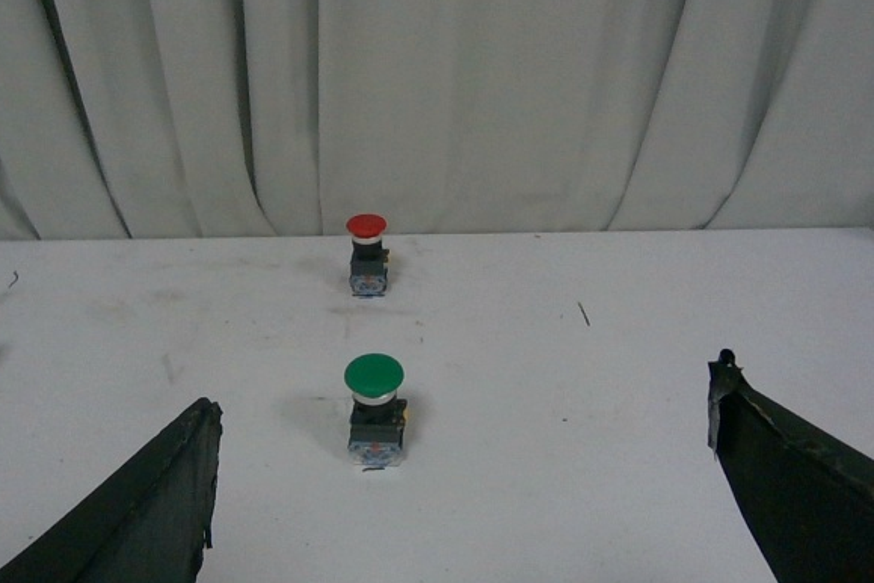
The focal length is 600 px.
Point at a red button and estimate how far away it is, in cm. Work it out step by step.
Position in the image: (366, 227)
Edge pixels: (346, 226), (385, 226)
Apparent span = 385 - 346 = 39 px
Real span ~ 3.7 cm
Depth = focal length * real span / apparent span = 600 * 3.7 / 39 = 56.9 cm
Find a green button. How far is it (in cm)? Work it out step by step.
Position in the image: (372, 375)
Edge pixels: (344, 375), (402, 375)
Apparent span = 402 - 344 = 58 px
Real span ~ 3.7 cm
Depth = focal length * real span / apparent span = 600 * 3.7 / 58 = 38.3 cm
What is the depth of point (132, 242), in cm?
69.9
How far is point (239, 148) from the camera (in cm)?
61.9
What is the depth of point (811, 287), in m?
0.60
